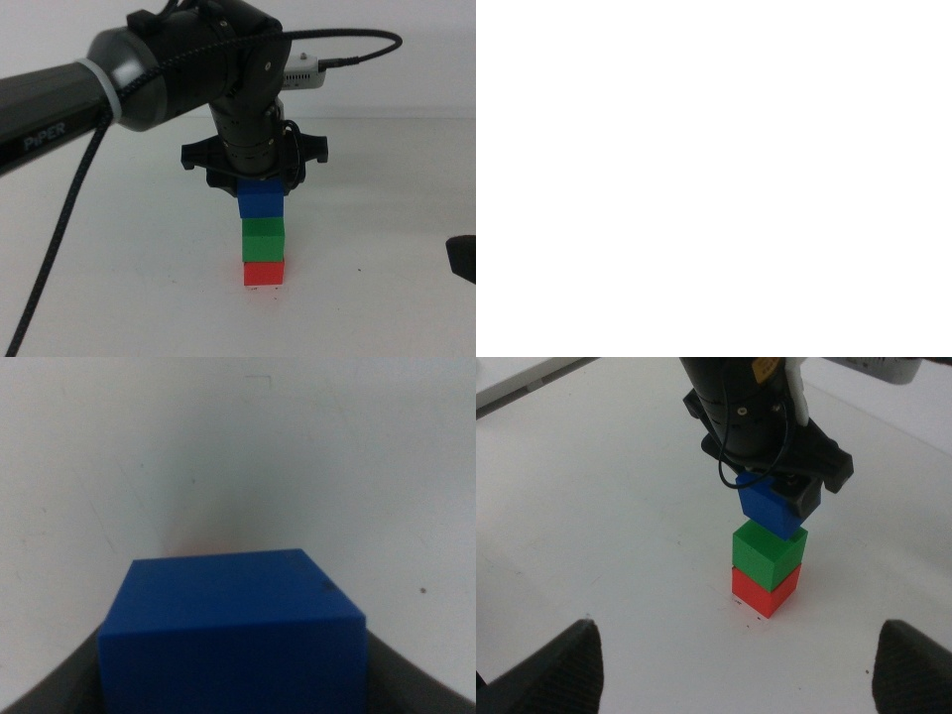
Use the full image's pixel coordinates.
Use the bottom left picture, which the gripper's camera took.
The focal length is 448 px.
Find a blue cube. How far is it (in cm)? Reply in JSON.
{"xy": [230, 630], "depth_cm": 11.7}
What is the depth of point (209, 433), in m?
0.25
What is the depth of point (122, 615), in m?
0.12
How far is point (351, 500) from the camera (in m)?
0.26
